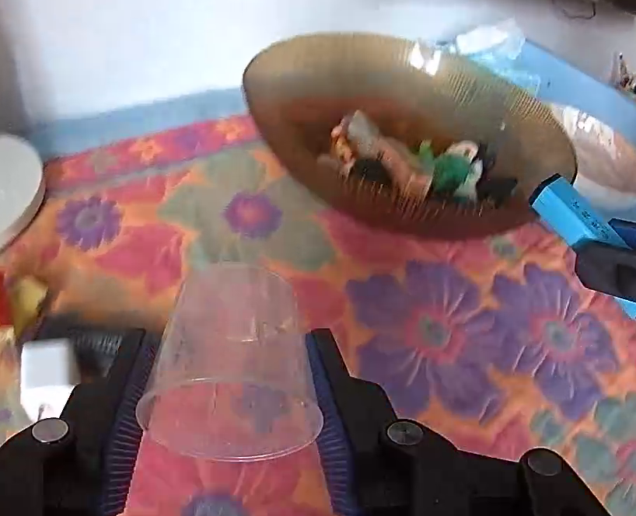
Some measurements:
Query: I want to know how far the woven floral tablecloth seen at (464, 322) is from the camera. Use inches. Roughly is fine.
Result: Close to 11 in.
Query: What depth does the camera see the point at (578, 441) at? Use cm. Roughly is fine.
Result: Maybe 24 cm.
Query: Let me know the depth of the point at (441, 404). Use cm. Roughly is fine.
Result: Its depth is about 24 cm.
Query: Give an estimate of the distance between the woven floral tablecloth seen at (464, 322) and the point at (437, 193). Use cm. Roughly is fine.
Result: Roughly 10 cm.
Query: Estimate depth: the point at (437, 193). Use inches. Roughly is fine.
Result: It's roughly 13 in from the lens.
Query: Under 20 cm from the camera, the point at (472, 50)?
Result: no
